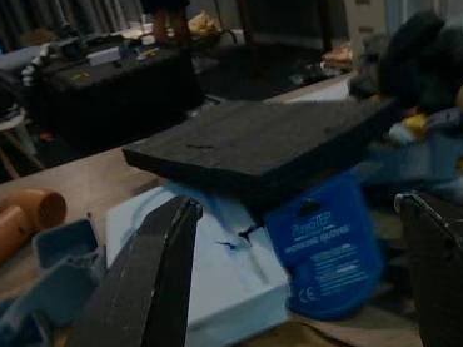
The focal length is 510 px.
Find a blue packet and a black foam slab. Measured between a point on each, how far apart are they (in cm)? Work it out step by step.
Blue packet: at (325, 248), depth ≈ 33.6 cm
Black foam slab: at (260, 143), depth ≈ 43.7 cm
Offset across the image ≈ 8.2 cm
Depth offset = 43.7 - 33.6 = 10.1 cm
Straight-line distance = sqrt(offset across the image^2 + depth offset^2) = sqrt(8.2^2 + 10.1^2) = 13.0 cm
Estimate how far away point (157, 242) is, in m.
0.08
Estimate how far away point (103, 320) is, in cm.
7.1
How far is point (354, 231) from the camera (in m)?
0.33
